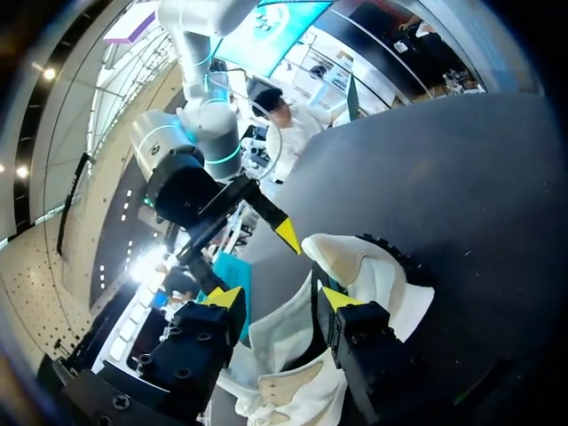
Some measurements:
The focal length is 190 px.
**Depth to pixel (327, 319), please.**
8.7 centimeters

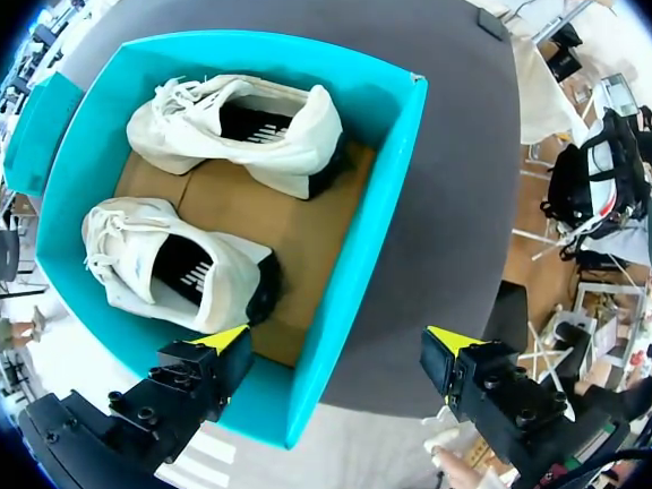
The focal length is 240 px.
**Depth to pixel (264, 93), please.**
19.3 centimeters

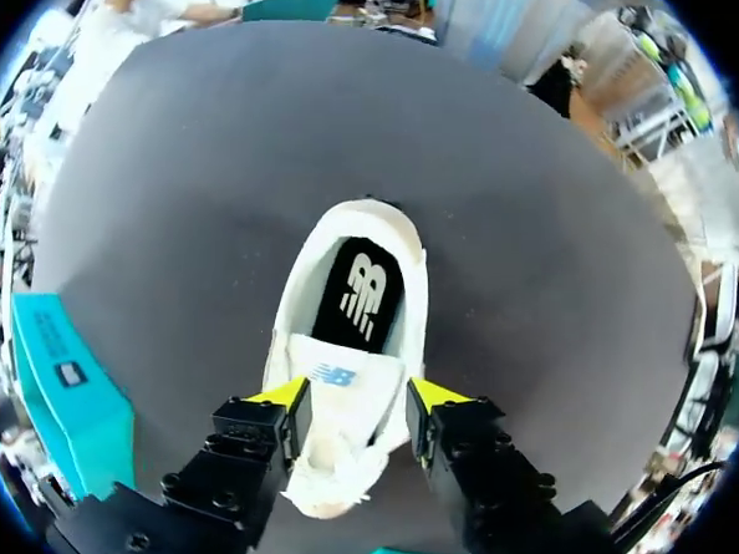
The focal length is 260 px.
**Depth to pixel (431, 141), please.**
23.9 centimeters

